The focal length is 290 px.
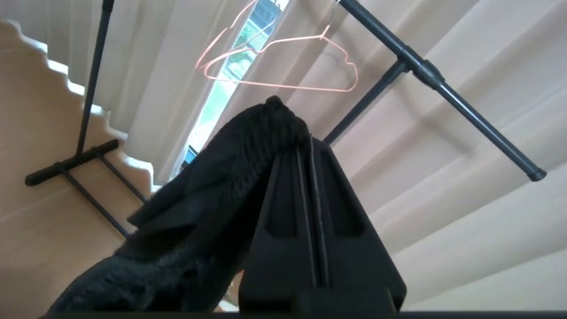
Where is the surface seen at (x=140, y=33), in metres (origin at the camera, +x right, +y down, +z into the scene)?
(-0.540, -0.491, 1.112)

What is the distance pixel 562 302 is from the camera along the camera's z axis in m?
0.760

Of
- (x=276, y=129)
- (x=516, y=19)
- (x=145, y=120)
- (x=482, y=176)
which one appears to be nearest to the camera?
(x=276, y=129)

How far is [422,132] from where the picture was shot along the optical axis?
77.7cm

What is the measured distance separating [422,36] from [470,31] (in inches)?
3.86

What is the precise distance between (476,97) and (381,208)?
0.399m

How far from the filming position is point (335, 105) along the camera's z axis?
87.0cm

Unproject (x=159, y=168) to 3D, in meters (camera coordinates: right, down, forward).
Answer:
(-0.599, 0.045, 1.433)

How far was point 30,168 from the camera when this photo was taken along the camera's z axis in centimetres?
120.3

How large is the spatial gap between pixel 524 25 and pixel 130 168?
5.072 feet

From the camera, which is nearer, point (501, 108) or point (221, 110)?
point (501, 108)

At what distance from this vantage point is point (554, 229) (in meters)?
0.692

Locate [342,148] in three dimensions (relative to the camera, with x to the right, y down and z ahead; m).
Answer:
(0.189, -0.034, 0.874)

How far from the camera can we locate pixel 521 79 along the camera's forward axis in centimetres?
61.4

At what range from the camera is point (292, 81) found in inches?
35.05

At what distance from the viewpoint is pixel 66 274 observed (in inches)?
41.34

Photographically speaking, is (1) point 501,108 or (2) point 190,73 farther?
(2) point 190,73

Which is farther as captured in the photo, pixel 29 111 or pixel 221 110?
pixel 29 111

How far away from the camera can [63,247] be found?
3.590ft

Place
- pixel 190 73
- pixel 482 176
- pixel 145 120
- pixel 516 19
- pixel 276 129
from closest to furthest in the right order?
pixel 276 129 < pixel 516 19 < pixel 482 176 < pixel 190 73 < pixel 145 120

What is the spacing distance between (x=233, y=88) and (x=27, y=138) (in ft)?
3.246

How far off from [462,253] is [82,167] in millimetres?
1538

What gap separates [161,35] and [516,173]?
118.7 centimetres
